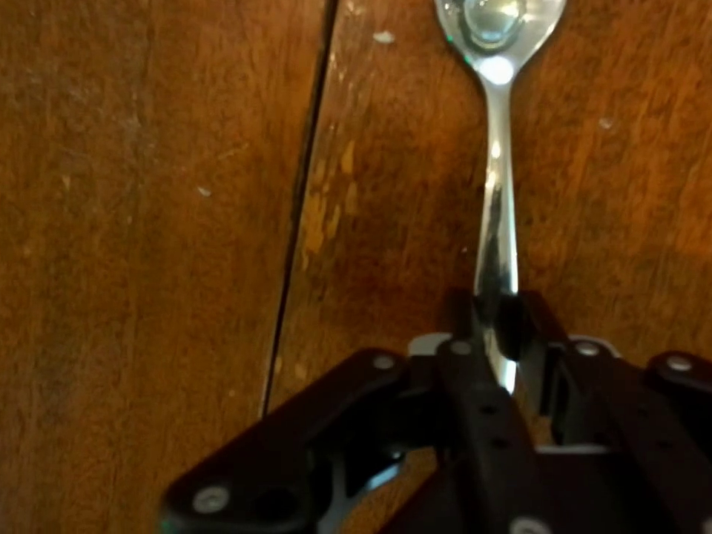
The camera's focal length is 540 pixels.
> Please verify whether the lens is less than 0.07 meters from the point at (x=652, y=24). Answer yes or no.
No
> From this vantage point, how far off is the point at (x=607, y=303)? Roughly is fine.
~0.17 meters
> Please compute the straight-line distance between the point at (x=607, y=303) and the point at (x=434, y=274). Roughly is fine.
~0.06 meters
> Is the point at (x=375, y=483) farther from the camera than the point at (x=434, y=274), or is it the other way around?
The point at (x=434, y=274)
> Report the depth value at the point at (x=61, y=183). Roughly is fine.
~0.18 meters
